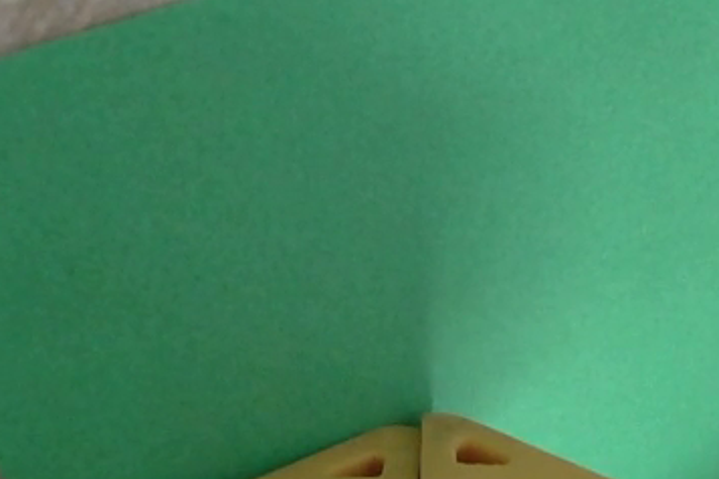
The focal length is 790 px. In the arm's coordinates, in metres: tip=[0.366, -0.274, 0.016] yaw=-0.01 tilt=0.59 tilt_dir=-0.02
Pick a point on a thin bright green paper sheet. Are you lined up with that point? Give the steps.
Thin bright green paper sheet: pixel (461, 168)
Going straight down, the gripper lands at: (412, 452)
Gap right in the image: about 0.004 m
Gap up in the image: about 0.038 m
Image right, in the arm's axes = (cos(yaw), sin(yaw)) = (cos(-0.01), sin(-0.01)) = (1.000, -0.010)
Image up, in the arm's axes = (-sin(yaw), cos(yaw)) = (0.010, 1.000)
Move = gap right * image right + gap up * image up = 0.004 * (1.000, -0.010) + 0.038 * (0.010, 1.000) = (0.004, 0.038) m
Goal = tip + move = (0.366, -0.274) + (0.004, 0.038) = (0.370, -0.236) m
Length of the move = sqrt(0.004^2 + 0.038^2) = 0.038 m
Lined up (within 0.02 m)? 0.038 >= 0.02, so no
